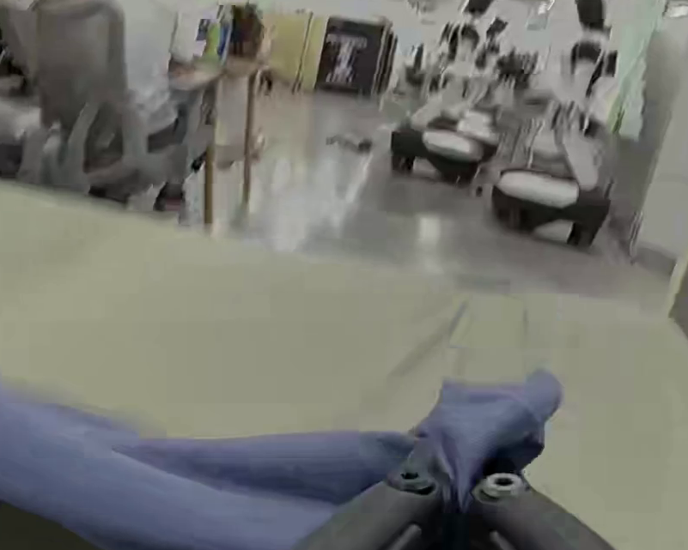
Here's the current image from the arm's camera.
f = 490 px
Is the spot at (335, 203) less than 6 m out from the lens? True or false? True
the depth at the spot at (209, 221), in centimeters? 203.6 cm
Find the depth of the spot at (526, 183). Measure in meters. 2.708 m
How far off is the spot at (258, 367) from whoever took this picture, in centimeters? 61.7 cm
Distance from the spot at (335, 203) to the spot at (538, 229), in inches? 48.3 in
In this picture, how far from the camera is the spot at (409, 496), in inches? 3.5 in
